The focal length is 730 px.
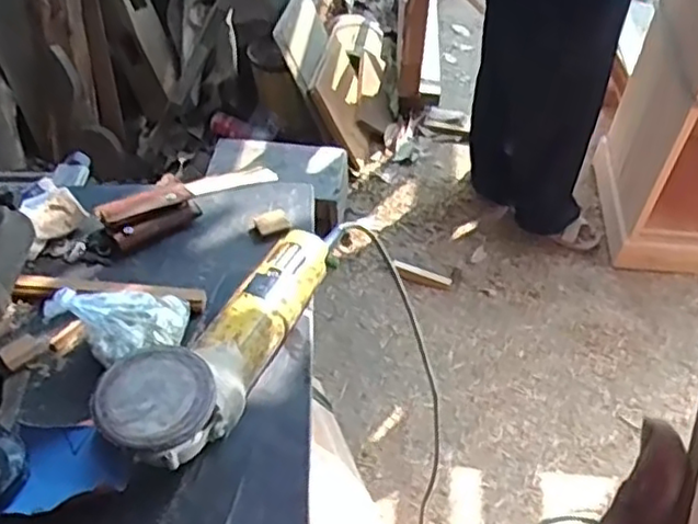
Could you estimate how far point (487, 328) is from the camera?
1854mm

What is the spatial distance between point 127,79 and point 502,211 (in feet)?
3.835

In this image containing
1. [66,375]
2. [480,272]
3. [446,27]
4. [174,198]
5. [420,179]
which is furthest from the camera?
[446,27]

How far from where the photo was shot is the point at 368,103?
7.337ft

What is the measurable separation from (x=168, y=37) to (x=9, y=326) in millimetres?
1567

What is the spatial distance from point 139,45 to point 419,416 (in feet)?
4.301

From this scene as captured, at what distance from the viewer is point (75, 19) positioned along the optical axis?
2011 millimetres

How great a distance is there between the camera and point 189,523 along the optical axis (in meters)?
0.609

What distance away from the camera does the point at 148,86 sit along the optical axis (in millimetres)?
2161

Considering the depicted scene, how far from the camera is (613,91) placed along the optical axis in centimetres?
212.8

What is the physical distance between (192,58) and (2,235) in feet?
4.875

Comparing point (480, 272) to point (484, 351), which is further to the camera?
point (480, 272)

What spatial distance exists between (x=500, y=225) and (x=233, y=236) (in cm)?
139.8

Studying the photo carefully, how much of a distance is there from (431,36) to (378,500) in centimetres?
149.7

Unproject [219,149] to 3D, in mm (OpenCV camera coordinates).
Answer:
(-353, -307, 1982)

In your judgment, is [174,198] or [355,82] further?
[355,82]

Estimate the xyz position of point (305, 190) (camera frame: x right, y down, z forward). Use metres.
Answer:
(-0.053, -0.088, 0.886)

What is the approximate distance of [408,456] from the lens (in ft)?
5.274

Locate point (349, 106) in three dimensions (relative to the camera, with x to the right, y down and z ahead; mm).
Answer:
(0, -462, 2160)

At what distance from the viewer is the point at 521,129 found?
6.134 ft

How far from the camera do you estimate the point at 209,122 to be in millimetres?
2211

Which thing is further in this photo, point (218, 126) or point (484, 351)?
point (218, 126)

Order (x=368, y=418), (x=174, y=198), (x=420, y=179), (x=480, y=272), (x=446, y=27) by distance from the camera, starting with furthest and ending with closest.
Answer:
(x=446, y=27)
(x=420, y=179)
(x=480, y=272)
(x=368, y=418)
(x=174, y=198)
